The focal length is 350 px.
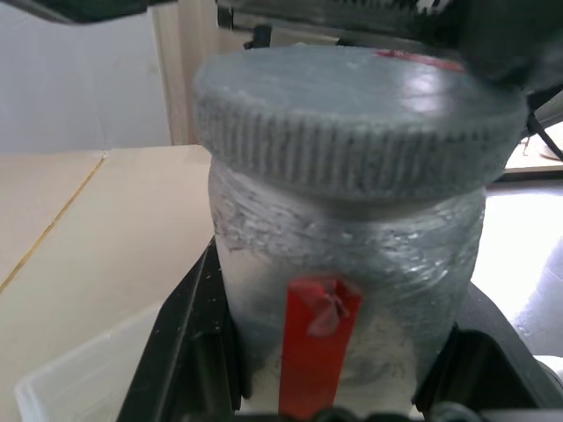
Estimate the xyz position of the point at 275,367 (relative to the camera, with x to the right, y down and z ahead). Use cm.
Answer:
(-0.1, 2.7, 6.1)

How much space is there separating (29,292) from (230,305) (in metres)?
0.329

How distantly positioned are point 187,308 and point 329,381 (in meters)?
0.028

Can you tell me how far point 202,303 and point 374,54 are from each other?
0.185 feet

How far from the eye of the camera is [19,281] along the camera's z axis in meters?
0.315

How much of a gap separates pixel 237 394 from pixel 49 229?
1.343ft

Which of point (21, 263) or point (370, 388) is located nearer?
point (370, 388)

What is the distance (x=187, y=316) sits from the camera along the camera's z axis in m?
0.062

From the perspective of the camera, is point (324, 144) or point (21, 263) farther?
point (21, 263)

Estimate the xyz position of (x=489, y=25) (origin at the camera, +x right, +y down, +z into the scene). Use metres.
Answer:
(0.036, -0.033, 0.059)

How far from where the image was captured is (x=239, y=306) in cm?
6.0

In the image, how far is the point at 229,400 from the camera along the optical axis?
0.066 metres

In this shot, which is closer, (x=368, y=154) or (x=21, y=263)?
(x=368, y=154)

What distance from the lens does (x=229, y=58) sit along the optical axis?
0.215ft

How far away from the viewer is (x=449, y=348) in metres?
0.063

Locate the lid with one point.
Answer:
(356,119)

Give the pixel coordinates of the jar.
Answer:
[347, 291]

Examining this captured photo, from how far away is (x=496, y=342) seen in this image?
5.9cm

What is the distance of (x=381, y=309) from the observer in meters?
0.055
